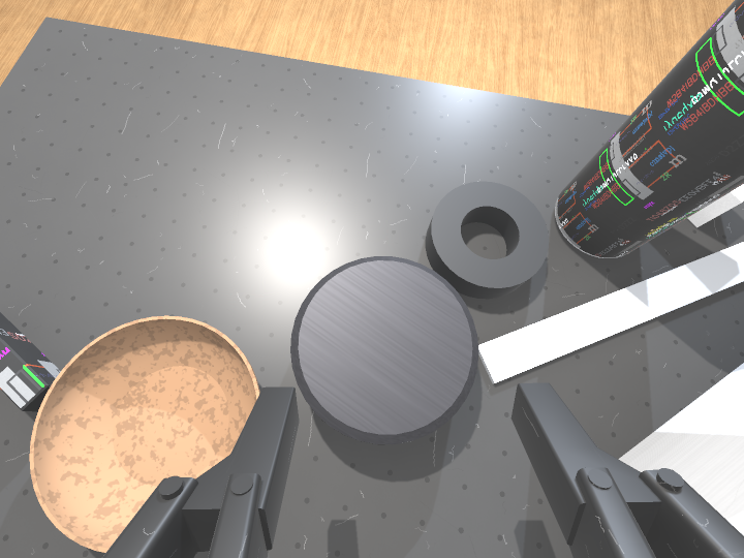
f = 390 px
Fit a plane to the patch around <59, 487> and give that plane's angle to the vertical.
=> Approximately 26 degrees
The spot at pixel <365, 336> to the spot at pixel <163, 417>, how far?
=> Approximately 105 mm
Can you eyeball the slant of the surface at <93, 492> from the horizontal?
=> Approximately 41 degrees
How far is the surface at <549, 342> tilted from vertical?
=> Approximately 90 degrees
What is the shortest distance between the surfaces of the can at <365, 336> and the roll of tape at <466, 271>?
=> Approximately 11 mm
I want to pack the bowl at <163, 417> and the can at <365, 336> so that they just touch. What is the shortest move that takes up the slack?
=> Approximately 17 mm
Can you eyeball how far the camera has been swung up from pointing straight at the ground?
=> Approximately 20 degrees
